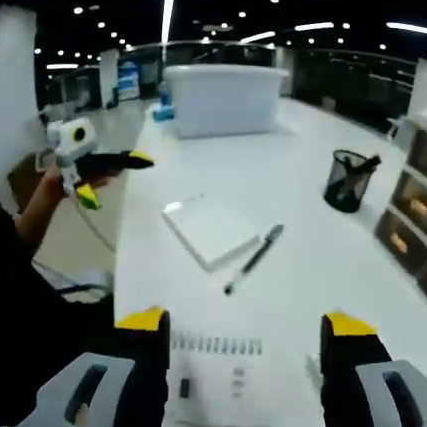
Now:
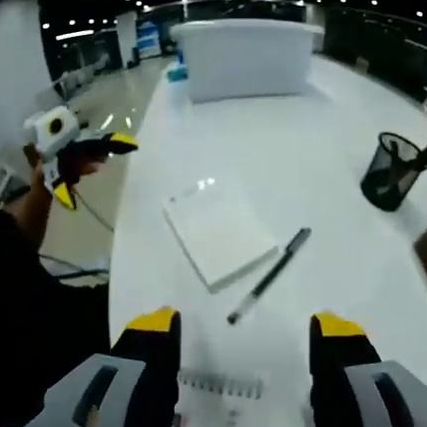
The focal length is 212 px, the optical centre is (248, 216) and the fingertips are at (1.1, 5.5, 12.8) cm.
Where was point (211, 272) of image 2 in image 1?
[207, 254]
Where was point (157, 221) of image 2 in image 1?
[156, 223]
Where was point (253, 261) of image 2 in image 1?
[241, 247]
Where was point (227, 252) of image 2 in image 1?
[219, 240]
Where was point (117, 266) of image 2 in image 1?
[122, 258]
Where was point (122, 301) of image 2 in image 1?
[128, 286]
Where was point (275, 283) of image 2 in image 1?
[261, 262]
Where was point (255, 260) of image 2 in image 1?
[242, 246]
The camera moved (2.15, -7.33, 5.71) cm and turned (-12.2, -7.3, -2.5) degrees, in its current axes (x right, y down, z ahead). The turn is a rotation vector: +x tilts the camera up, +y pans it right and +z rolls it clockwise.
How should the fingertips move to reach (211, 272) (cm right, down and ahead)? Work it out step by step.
Match in image 1: (207, 254)
Lens distortion: small
Corrected for the turn = (207, 254) rotated by (12.2, 7.3, 2.5) degrees = (234, 207)
Disparity in y = 207 − 272 = -65 px
Pixels from centre = 207 − 216 = -9 px
Depth = (focal length × move down − pixels from centre × move ahead) ÷ disparity = (212 × (-7.33) − (-9) × 5.71) ÷ (-65) = (-1553.96 − (-51.39)) ÷ (-65) = -1502.57 ÷ (-65) = 23.1 cm
Right of the camera ≈ -4.2 cm
Down from the camera ≈ 6.4 cm
From the fingertips = (right, down, depth) − fingertips = (-4.2, 6.4, 23.1) − (1.1, 5.5, 12.8) = (-5.3, 0.9, 10.3) cm
Would closing now pinch that exact spot? no
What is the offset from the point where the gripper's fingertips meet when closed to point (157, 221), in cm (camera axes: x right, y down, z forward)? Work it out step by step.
Match in image 1: (156, 223)
Lens distortion: small
Corrected for the turn = (156, 223) rotated by (12.2, 7.3, 2.5) degrees = (186, 175)
Disparity in y = 175 − 221 = -46 px
Pixels from centre = 175 − 216 = -41 px
Depth = (focal length × move down − pixels from centre × move ahead) ÷ disparity = (212 × (-7.33) − (-41) × 5.71) ÷ (-46) = (-1553.96 − (-234.11)) ÷ (-46) = -1319.85 ÷ (-46) = 28.7 cm
Right of the camera ≈ -13.2 cm
Down from the camera ≈ 0.8 cm
From the fingertips = (right, down, depth) − fingertips = (-13.2, 0.8, 28.7) − (1.1, 5.5, 12.8) = (-14.3, -4.7, 15.9) cm
Would closing now pinch that exact spot? no
